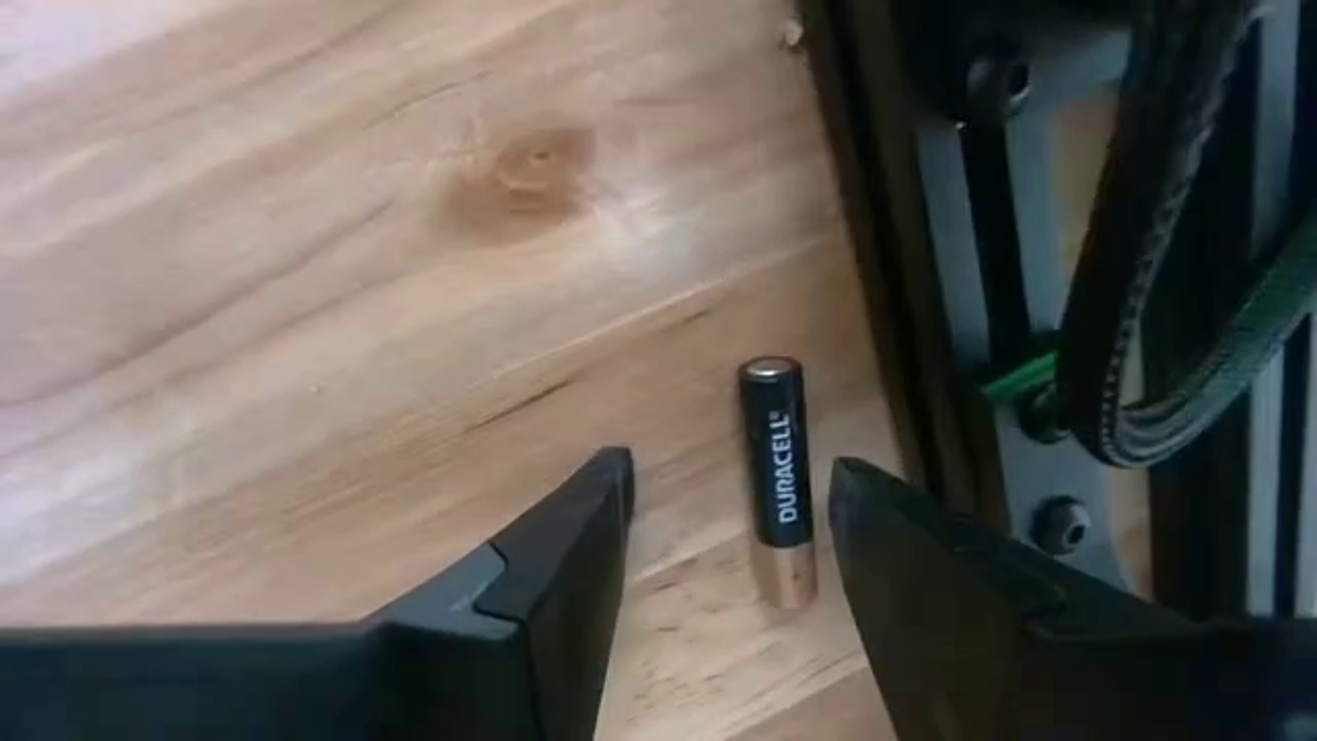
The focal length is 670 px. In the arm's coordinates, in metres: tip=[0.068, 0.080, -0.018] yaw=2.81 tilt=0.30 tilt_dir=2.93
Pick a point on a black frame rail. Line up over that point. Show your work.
Black frame rail: pixel (904, 245)
Spot straight below the gripper: (735, 485)
Offset right in the picture ≈ 0.020 m
Offset up in the picture ≈ 0.040 m
Picture right, in the arm's axes = (cos(yaw), sin(yaw)) = (cos(2.81), sin(2.81)) = (-0.946, 0.326)
Picture up, in the arm's axes = (-sin(yaw), cos(yaw)) = (-0.326, -0.946)
Move = offset right × picture right + offset up × picture up = 0.020 × (-0.946, 0.326) + 0.040 × (-0.326, -0.946) = (-0.032, -0.031) m
New position = tip + move = (0.068, 0.080) + (-0.032, -0.031) = (0.036, 0.049) m
Length of the move = √((-0.032)² + (-0.031)²) = 0.045 m
Lined up before moving (within 0.02 m)? 0.045 ≥ 0.02, so no
